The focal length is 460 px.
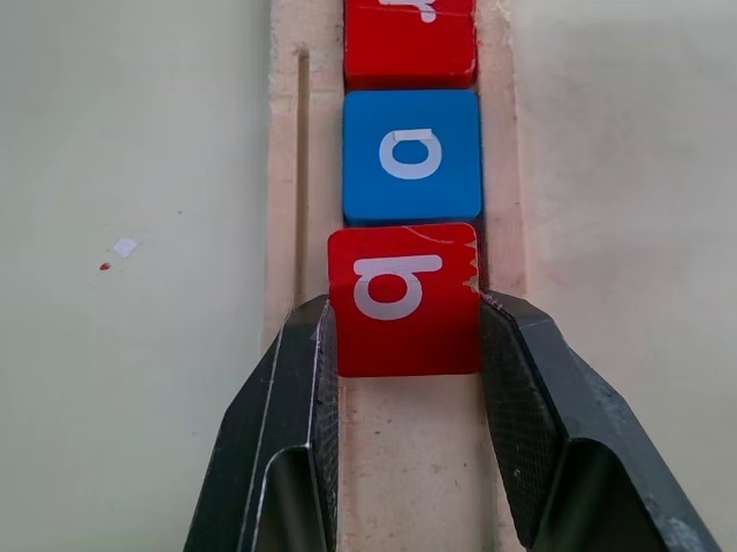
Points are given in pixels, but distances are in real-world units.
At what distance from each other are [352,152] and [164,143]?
5.0 centimetres

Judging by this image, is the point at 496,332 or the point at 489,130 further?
the point at 489,130

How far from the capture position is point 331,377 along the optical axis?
0.078 m

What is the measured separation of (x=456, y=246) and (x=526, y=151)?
0.033m

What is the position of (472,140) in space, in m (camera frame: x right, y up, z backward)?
(0.025, 0.031, -0.103)

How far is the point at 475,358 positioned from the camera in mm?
93

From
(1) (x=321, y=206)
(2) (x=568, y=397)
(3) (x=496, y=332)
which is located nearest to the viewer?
(2) (x=568, y=397)

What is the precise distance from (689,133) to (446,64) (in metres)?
0.061

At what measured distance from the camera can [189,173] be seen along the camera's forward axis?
112mm

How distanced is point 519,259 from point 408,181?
0.102 ft

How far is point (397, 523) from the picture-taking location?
9.3 centimetres

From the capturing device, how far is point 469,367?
93 mm

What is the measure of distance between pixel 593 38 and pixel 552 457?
0.336 ft

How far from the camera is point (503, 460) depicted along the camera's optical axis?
8.0 cm

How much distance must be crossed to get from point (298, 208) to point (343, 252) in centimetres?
2.0

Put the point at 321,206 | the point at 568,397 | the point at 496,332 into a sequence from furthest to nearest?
1. the point at 321,206
2. the point at 496,332
3. the point at 568,397

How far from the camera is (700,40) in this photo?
4.36 inches

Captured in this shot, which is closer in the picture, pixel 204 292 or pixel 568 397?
pixel 568 397

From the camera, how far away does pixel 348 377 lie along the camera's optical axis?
0.095 m

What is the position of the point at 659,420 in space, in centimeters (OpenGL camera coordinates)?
(6.4, -3.1, -9.7)

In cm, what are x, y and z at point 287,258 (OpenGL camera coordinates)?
(-1.8, 0.4, -10.6)

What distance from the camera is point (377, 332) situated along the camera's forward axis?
94mm

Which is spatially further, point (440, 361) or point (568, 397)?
point (440, 361)
